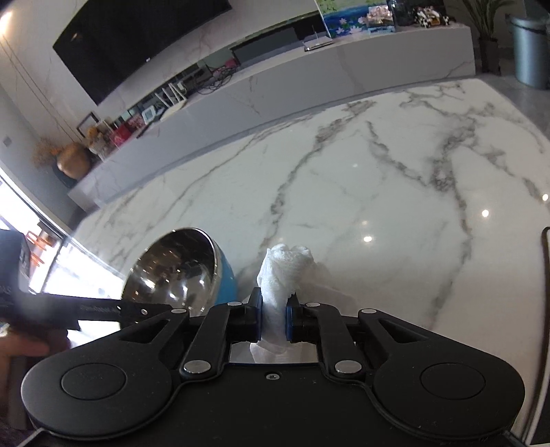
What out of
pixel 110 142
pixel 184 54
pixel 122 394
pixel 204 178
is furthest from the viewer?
pixel 110 142

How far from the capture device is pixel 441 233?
200 millimetres

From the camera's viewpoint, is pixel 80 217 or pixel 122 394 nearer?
pixel 122 394

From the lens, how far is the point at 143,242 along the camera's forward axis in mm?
412

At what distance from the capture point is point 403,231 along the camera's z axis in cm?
22.1

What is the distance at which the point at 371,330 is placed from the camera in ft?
0.241

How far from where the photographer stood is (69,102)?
1.418 metres

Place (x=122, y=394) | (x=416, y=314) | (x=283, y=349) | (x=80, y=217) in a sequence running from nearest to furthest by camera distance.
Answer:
(x=122, y=394) < (x=283, y=349) < (x=416, y=314) < (x=80, y=217)

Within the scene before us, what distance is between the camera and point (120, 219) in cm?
52.7

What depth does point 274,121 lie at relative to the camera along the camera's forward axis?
1.361 metres

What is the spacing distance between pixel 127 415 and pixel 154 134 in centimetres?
174.2

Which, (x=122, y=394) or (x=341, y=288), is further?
(x=341, y=288)

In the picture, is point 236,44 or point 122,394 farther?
point 236,44

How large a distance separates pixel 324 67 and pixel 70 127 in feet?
7.018

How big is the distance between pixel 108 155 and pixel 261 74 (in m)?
1.404

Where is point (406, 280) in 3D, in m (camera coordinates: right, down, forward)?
(0.112, 0.041, 0.193)

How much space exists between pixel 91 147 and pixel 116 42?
0.955 metres

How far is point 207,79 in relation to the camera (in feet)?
4.577

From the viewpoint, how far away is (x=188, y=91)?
1.431 meters

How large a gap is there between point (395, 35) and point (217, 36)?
981mm

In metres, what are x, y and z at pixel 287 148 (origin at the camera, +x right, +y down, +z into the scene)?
(0.021, -0.129, 0.385)

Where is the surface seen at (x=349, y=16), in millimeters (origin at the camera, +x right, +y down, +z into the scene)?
(410, -1159, 980)

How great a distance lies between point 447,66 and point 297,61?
32.43 inches
